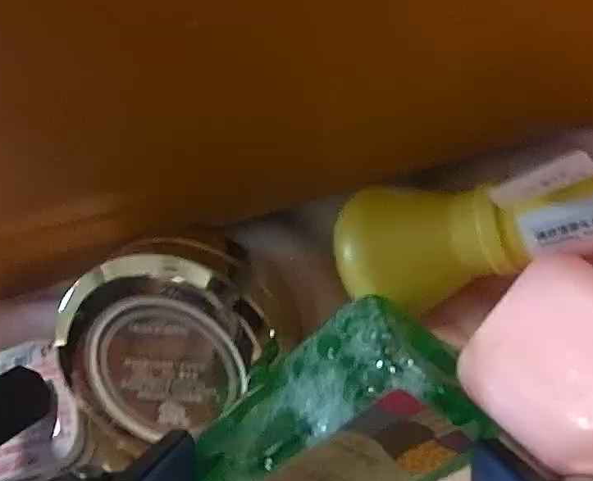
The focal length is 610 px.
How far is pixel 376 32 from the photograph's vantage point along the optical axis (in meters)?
0.108

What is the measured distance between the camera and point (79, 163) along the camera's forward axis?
14.4 centimetres

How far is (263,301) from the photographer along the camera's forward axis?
0.169 m

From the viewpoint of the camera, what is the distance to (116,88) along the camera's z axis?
118 mm

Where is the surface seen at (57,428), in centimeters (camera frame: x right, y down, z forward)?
(-7.7, 5.8, 18.0)

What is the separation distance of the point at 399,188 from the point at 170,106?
6.8cm

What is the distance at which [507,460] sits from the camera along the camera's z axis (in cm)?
11.4

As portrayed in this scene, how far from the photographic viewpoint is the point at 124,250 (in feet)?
0.582

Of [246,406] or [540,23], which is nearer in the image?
[540,23]

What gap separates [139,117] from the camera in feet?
0.421

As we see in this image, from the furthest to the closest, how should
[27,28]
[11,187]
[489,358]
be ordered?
[11,187]
[489,358]
[27,28]

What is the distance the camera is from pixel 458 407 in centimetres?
12.9

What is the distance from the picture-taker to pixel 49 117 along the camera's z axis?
0.408 feet

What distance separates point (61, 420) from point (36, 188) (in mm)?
77

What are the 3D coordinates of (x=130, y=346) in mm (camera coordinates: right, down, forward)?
(-50, 30, 175)

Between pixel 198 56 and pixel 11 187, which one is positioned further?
pixel 11 187

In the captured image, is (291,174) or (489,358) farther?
(291,174)

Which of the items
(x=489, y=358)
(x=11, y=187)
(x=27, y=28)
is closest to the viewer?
(x=27, y=28)

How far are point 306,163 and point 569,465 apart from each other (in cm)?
9.4

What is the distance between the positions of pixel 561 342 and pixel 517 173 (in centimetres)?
4.3

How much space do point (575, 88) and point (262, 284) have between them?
9.9 centimetres

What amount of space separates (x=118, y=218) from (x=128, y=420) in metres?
0.063

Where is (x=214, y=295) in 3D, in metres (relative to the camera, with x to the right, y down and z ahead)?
(-0.022, 0.015, 0.166)
